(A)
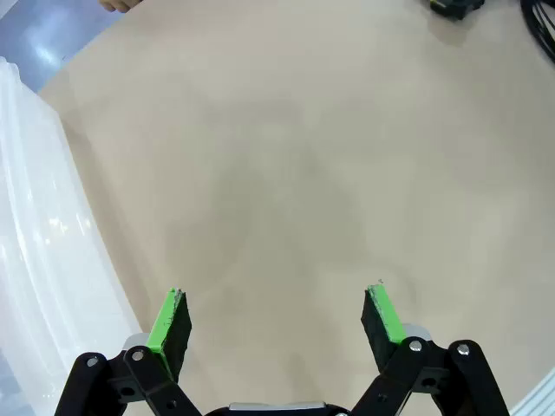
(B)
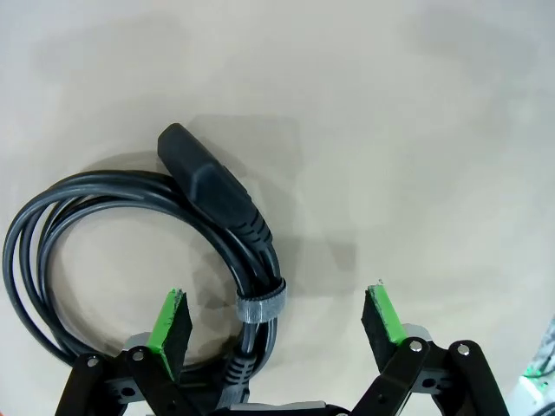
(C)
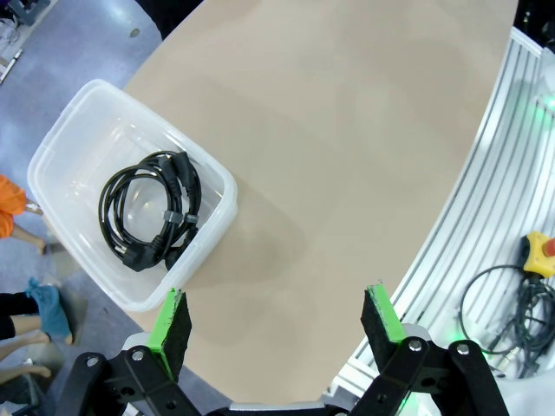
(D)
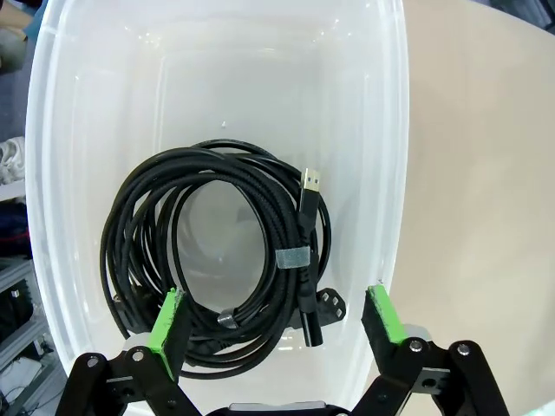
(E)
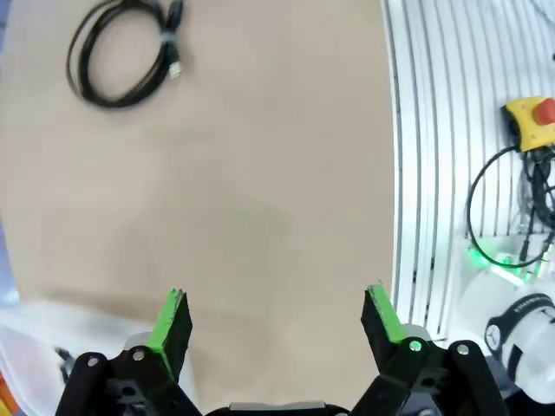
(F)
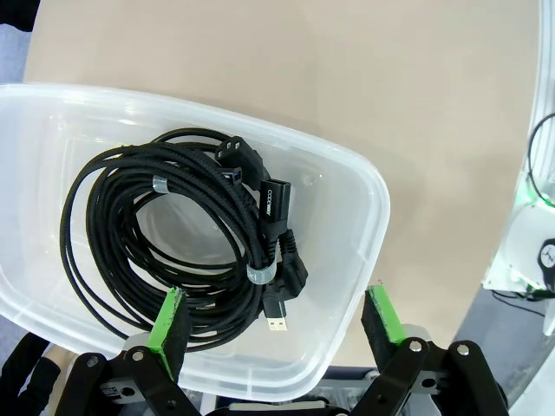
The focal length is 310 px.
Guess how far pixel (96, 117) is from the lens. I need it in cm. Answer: 26.4
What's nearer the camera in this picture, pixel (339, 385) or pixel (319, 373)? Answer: pixel (319, 373)
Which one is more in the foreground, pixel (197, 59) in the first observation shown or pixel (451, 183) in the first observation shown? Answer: pixel (451, 183) in the first observation shown
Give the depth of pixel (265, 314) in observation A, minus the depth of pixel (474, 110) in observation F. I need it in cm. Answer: -4.3
